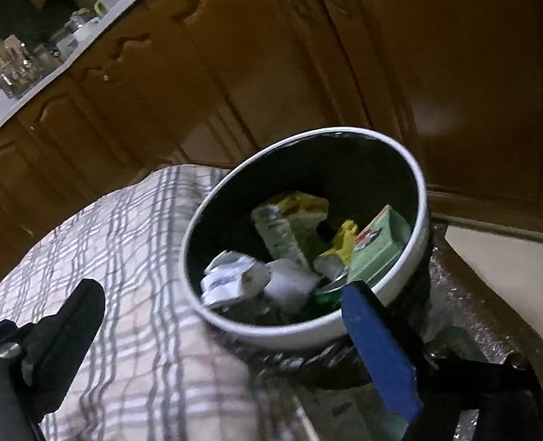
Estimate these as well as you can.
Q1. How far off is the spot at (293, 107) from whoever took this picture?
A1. ~0.715 metres

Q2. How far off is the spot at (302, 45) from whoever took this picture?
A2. ~0.558 metres

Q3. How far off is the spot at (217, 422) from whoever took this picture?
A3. ~0.173 metres

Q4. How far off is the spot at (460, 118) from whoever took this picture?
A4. ~0.490 metres

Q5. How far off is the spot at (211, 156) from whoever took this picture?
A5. ~1.139 metres

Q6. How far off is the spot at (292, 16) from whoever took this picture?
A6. ~0.509 metres

